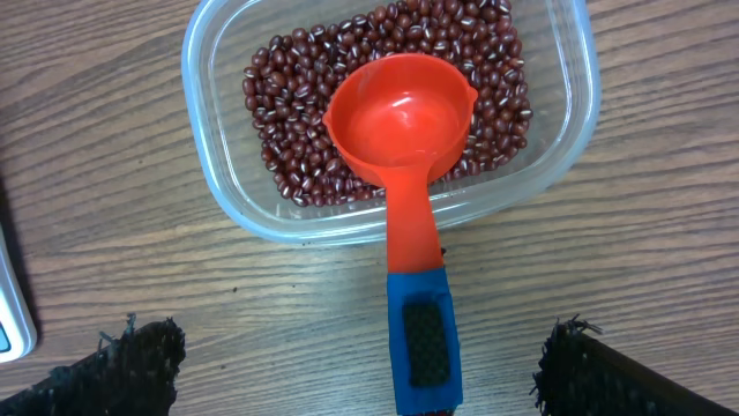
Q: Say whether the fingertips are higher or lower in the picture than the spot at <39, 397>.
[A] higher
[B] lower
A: A
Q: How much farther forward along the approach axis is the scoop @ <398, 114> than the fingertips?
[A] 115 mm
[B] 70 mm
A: A
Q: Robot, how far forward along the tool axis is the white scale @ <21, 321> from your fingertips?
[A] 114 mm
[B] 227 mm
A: A
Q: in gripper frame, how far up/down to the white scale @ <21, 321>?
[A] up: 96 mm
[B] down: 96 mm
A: B
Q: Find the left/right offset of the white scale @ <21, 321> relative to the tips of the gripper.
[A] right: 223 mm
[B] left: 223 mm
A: B
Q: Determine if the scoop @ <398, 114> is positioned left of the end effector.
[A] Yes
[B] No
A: B
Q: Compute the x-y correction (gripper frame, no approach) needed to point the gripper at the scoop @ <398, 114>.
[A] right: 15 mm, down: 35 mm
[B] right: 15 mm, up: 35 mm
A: B
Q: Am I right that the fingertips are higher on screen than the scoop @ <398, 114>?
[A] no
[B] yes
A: A
